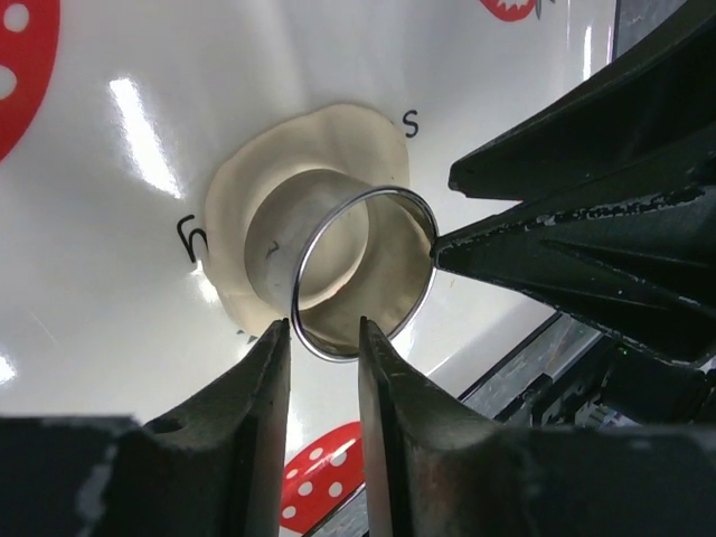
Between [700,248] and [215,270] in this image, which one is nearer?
[700,248]

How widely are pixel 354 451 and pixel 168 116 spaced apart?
190 mm

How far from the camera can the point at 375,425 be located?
0.09 meters

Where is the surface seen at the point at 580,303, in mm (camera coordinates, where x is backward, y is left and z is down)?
(-151, -67, 11)

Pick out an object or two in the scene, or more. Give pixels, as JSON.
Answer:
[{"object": "metal ring cutter", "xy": [280, 235]}]

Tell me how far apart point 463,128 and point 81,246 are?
0.16 m

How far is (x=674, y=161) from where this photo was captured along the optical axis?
0.11m

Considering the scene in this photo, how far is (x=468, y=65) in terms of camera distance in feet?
0.67

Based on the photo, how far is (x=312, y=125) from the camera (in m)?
0.17

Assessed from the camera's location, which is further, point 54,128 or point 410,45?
point 410,45

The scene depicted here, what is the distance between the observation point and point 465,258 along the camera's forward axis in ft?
0.51

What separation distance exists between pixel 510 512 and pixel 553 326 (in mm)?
338

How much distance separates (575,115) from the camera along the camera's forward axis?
150 mm

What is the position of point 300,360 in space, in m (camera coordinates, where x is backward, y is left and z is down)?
(-0.206, 0.025, 0.039)

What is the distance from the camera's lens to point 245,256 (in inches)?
6.57

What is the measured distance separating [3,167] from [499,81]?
0.637ft

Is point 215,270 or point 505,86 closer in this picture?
point 215,270

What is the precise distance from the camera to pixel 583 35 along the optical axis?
24.7 cm
